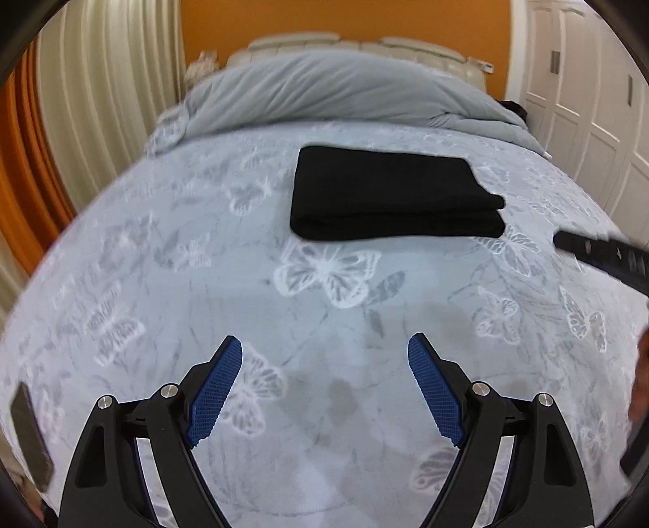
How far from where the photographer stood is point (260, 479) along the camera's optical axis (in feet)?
0.425

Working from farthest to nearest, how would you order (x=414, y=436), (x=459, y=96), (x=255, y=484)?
(x=459, y=96) → (x=414, y=436) → (x=255, y=484)

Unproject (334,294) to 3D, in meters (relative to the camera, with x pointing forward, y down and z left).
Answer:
(0.247, 0.021, -0.008)

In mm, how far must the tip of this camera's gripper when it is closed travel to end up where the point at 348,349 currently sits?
83

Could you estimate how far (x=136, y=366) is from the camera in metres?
0.182

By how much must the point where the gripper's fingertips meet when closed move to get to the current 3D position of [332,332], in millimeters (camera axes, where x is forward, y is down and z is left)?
(88, 17, -6)

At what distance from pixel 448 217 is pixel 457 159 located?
0.585 feet

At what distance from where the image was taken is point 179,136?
659 millimetres

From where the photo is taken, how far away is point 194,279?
261 millimetres

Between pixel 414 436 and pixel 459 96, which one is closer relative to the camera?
pixel 414 436

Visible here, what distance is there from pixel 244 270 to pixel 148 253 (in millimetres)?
167

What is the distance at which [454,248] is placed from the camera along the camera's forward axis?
29.2cm

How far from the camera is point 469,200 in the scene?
279 mm

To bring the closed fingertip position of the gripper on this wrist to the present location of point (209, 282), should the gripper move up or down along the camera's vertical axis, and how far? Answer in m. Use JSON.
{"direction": "up", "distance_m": 0.024}

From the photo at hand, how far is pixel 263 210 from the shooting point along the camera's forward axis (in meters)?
0.355

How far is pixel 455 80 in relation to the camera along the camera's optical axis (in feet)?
2.834

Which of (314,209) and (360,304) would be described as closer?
(360,304)

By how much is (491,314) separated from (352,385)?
0.535 feet

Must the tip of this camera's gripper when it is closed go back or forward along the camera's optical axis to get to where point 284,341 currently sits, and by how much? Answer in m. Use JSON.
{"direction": "forward", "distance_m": 0.080}

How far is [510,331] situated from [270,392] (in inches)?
9.35

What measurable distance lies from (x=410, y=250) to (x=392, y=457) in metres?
0.224

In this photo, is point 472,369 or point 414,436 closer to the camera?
point 414,436

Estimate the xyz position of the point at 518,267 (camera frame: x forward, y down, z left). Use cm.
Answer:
(26.7, -0.8, -25.9)

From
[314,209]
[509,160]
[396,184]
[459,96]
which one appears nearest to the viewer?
[314,209]

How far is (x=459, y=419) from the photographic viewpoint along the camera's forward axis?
0.063 meters

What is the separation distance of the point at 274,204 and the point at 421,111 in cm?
72.3

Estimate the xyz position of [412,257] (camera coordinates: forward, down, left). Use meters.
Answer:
(0.280, -0.018, -0.100)
